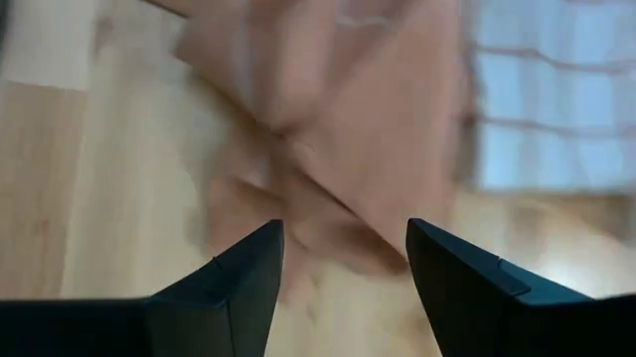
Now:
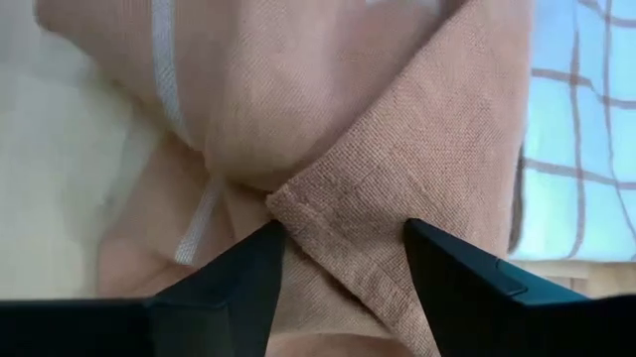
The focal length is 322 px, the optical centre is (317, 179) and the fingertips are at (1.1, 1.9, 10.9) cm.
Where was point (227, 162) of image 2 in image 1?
[272, 121]
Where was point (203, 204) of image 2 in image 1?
[263, 151]
